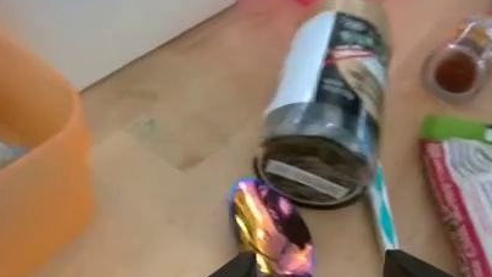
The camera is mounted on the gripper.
If the image were cropped to keep only x < width / 2, would the seasoning jar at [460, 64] be cut out?
[a] yes [b] no
Answer: a
Annotating this image, I draw a line starting at the seasoning jar and ending at the gripper. Does it head left or right?
[a] left [b] right
Answer: a
